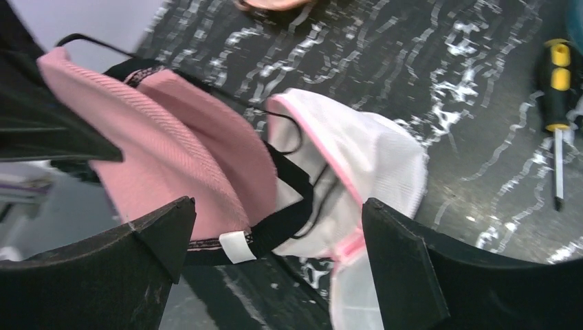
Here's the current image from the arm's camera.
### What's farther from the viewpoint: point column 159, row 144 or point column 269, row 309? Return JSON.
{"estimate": "point column 269, row 309"}

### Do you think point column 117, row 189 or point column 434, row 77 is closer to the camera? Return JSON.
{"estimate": "point column 117, row 189"}

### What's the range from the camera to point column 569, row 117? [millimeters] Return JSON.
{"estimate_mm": 269}

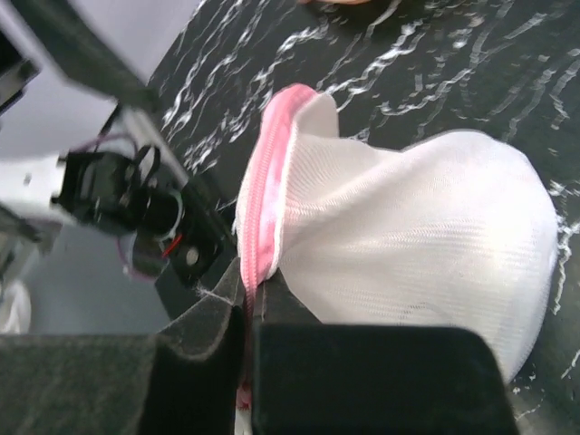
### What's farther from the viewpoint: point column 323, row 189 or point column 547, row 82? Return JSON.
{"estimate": "point column 547, row 82"}

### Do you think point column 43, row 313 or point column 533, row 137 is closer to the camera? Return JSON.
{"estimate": "point column 533, row 137"}

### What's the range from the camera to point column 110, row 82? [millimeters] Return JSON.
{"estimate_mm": 173}

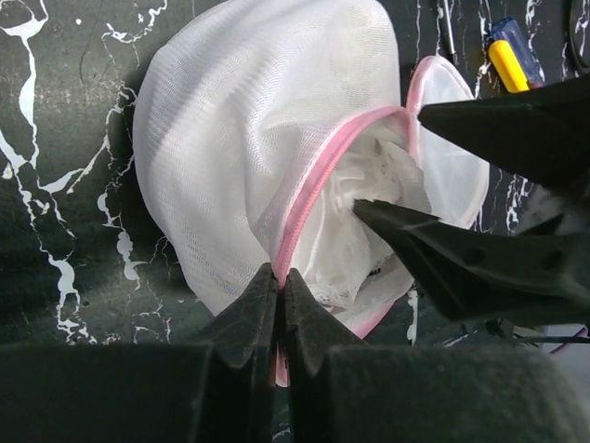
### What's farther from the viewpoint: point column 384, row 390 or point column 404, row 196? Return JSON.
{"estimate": "point column 404, row 196"}

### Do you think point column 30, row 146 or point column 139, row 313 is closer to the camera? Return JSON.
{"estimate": "point column 30, row 146"}

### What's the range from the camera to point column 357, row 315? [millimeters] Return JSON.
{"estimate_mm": 201}

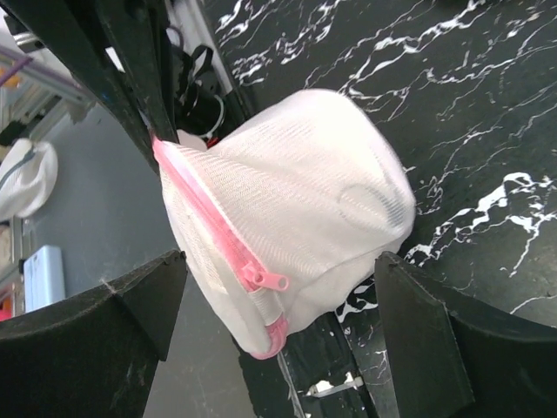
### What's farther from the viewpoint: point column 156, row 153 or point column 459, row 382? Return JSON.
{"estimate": "point column 156, row 153"}

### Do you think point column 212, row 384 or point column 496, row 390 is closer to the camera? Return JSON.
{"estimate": "point column 496, row 390"}

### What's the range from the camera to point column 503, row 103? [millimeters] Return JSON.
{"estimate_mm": 340}

